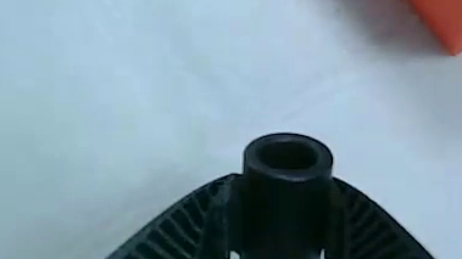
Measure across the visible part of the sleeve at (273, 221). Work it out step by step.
Physical span ≈ 2.1 cm
Edge pixels: (239, 218), (329, 227)
Span in the image = √((329 - 239)² + (227 - 218)²) = 90 px
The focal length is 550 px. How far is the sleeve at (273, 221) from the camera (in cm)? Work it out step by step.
Depth = focal length × physical span / span in the image = 550 × 2.1 / 90 = 12.8 cm
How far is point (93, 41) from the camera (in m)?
0.212
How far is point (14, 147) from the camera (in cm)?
20.8
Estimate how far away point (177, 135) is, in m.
0.199
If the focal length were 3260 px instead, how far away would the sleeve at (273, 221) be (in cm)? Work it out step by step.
Depth = focal length × physical span / span in the image = 3260 × 2.1 / 90 = 76.1 cm
